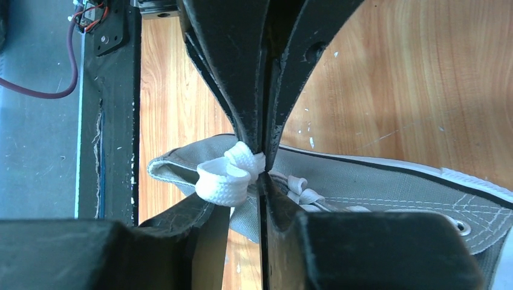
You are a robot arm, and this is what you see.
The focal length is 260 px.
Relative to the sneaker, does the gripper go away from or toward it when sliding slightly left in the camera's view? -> away from
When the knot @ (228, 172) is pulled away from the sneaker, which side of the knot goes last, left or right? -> right
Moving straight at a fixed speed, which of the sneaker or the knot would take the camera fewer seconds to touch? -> the knot
